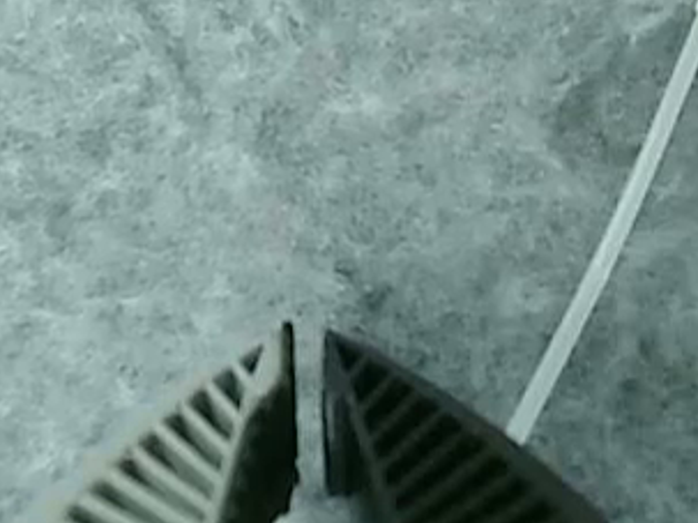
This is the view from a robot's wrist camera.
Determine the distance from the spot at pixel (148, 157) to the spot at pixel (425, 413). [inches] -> 2.5 inches
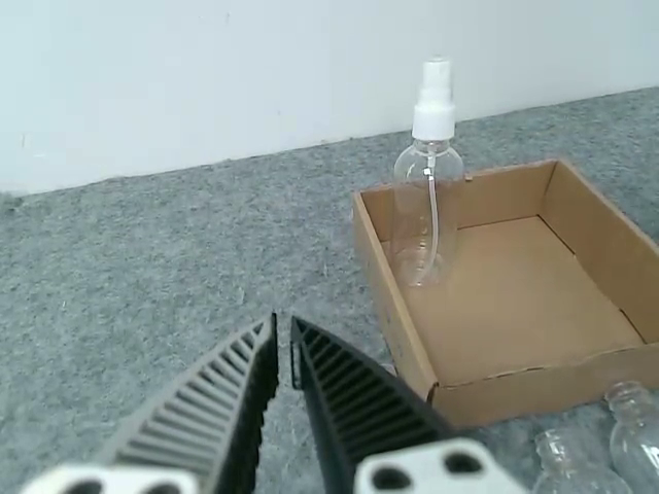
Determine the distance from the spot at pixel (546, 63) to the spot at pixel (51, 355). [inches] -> 24.8 inches
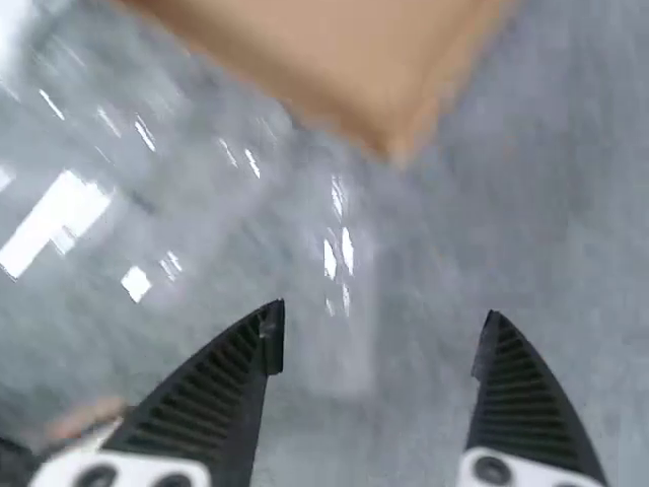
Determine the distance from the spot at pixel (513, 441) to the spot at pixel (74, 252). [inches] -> 9.4 inches
